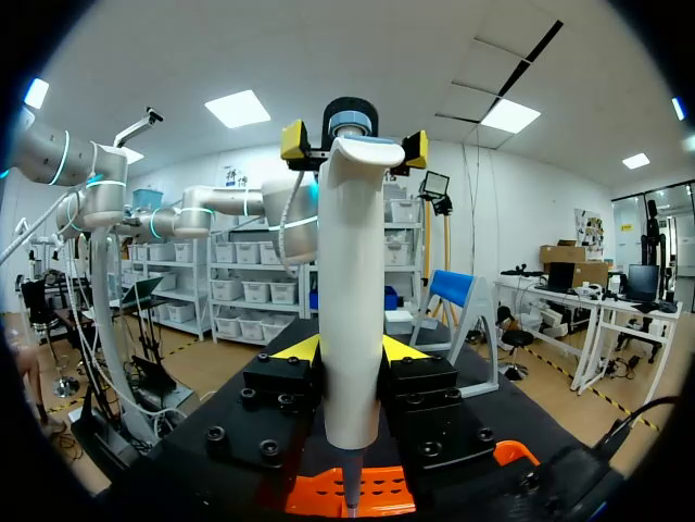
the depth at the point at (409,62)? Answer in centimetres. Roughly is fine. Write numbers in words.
one hundred thirty-five centimetres

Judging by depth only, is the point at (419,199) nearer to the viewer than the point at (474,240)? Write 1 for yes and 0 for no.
1

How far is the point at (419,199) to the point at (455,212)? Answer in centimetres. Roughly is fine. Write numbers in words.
eighty-three centimetres

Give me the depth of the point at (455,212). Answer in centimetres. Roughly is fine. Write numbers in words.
two hundred sixty-nine centimetres

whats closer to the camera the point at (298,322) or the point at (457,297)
the point at (457,297)

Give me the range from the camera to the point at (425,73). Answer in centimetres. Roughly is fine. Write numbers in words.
one hundred forty-seven centimetres

